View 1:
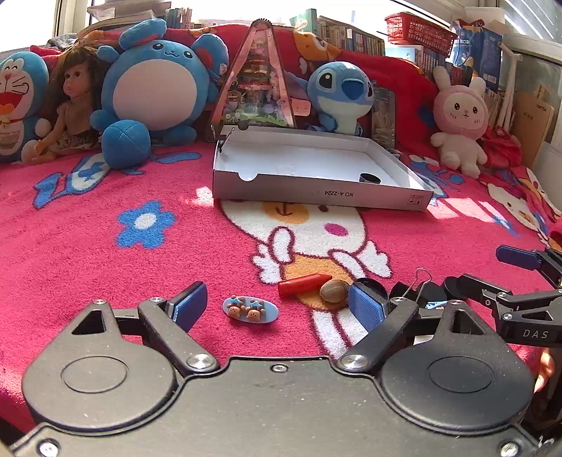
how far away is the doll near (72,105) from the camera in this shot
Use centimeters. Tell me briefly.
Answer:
I'd say 34.4 cm.
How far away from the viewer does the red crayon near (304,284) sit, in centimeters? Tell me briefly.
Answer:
Approximately 19.4 cm.
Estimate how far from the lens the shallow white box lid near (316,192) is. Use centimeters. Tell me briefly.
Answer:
About 30.2 cm.
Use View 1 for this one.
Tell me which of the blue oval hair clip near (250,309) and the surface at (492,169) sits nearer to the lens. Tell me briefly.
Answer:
The blue oval hair clip near (250,309) is closer to the camera.
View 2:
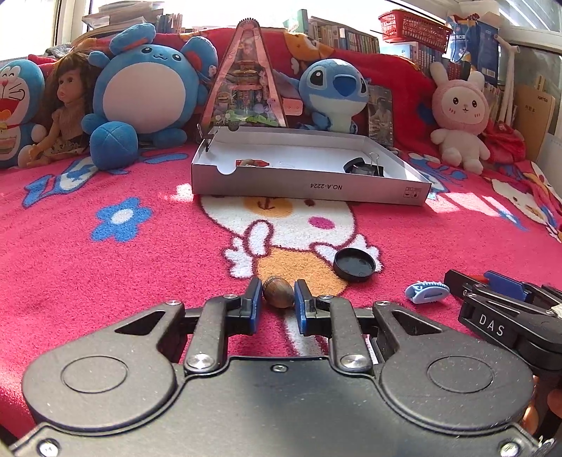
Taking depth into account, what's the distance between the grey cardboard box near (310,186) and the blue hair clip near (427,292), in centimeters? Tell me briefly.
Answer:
roughly 16.9 cm
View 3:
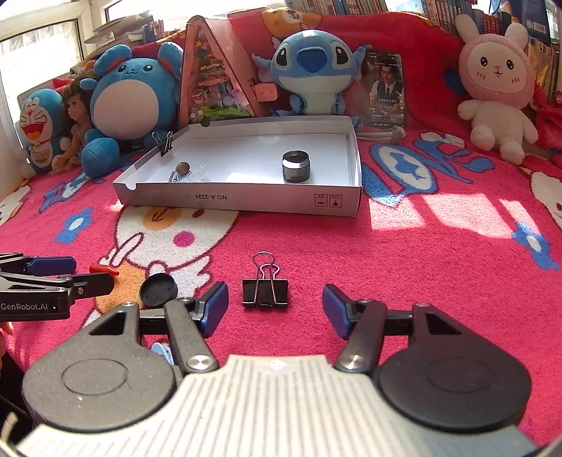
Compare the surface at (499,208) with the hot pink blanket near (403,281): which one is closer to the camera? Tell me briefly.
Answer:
The hot pink blanket near (403,281) is closer.
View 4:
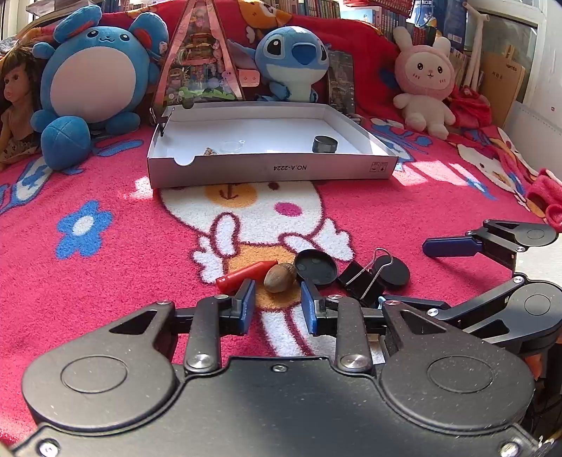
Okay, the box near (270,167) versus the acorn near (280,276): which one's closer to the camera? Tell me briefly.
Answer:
Looks like the acorn.
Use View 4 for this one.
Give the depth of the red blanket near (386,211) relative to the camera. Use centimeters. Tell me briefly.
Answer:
27.3 cm, roughly.
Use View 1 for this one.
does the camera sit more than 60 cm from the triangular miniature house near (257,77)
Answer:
no
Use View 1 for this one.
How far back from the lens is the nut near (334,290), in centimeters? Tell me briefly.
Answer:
Somewhere near 18.8 cm.
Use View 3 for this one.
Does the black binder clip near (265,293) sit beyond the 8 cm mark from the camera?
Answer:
yes
